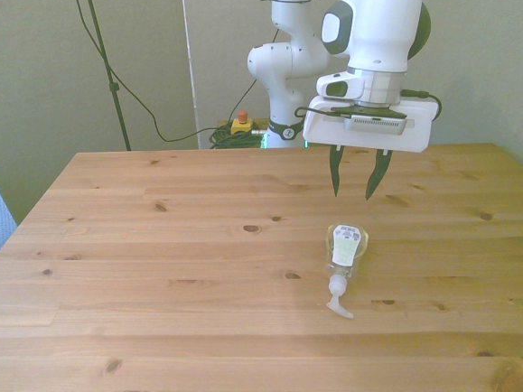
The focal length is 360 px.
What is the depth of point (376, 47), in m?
0.50
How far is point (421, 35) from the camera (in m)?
0.58
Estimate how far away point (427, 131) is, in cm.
55.7
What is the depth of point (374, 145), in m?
0.58
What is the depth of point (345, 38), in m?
0.55
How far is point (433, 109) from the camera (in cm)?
55.6
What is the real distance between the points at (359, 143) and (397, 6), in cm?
20.3
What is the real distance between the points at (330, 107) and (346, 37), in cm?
10.8
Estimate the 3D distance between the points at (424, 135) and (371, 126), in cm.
8.2
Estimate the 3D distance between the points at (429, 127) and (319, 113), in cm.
16.9
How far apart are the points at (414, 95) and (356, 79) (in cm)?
10.2
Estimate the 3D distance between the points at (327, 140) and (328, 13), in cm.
20.7
